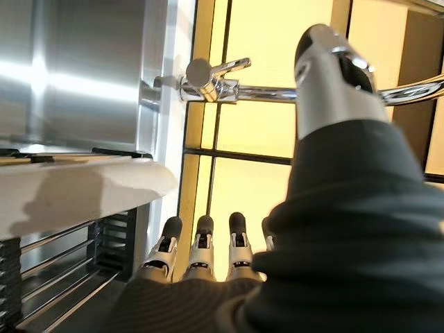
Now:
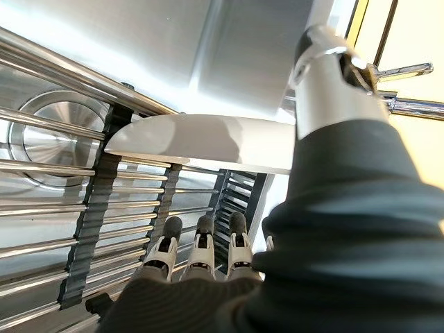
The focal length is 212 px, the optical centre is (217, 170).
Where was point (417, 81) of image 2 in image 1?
[253, 67]
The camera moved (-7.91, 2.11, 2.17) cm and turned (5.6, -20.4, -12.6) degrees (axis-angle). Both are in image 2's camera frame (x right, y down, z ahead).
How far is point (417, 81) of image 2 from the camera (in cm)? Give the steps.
Match in image 1: (253, 67)
Lens distortion: small
With the camera's turn undone = (253, 67) rotated by (-5.6, 20.4, 12.6) degrees = (359, 98)
Parallax in x = 359 - 417 = -58 px
Pixels from centre = 359 - 217 = 142 px
Depth = (focal length * move right - pixels from centre * move ahead) / parallax = (212 * (-7.91) - 142 * 2.17) / (-58) = (-1676.92 - 308.14) / (-58) = -1985.06 / (-58) = 34.2 cm
